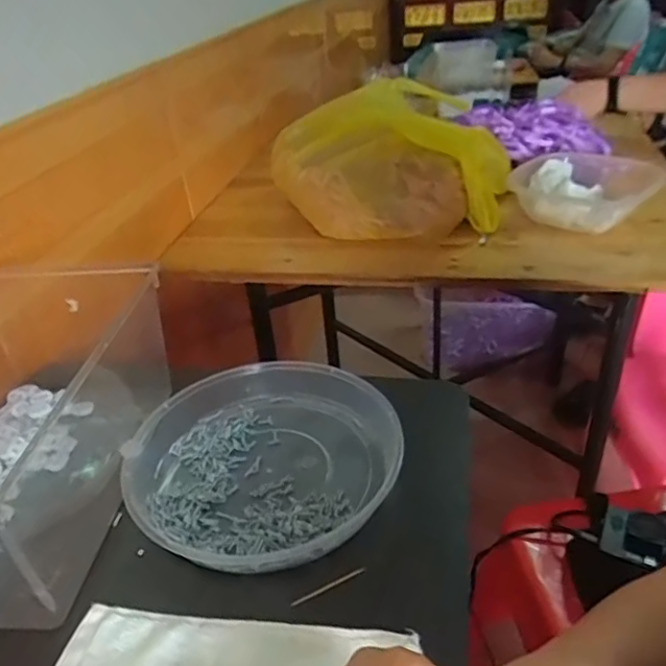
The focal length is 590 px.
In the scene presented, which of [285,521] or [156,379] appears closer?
[285,521]

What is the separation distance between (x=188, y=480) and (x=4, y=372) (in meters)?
0.283

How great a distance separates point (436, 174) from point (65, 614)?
785 mm

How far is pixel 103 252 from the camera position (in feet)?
4.595

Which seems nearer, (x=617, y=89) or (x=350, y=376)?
(x=350, y=376)

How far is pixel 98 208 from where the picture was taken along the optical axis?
1.375m

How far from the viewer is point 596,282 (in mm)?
837

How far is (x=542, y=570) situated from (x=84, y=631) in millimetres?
570

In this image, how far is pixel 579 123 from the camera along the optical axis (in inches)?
46.49

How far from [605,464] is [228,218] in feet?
2.967

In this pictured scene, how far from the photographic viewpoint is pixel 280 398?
61.8 cm

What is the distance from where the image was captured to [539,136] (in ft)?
3.750

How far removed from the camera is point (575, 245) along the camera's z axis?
37.24 inches

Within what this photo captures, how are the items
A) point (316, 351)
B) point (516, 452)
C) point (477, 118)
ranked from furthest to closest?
point (316, 351) > point (516, 452) > point (477, 118)

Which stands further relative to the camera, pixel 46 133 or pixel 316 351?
pixel 316 351

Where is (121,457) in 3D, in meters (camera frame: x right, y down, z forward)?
(-0.197, 0.116, 0.553)

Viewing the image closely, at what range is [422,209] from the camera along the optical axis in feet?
3.110

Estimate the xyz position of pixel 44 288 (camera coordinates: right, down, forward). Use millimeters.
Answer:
(-316, -49, 651)

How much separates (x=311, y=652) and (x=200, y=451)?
0.731 ft

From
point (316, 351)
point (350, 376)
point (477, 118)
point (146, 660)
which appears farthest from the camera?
point (316, 351)

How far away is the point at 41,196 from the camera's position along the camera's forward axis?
4.471ft

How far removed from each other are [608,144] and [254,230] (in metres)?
0.728

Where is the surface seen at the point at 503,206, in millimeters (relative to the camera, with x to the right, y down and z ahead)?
(302, -225, 1052)
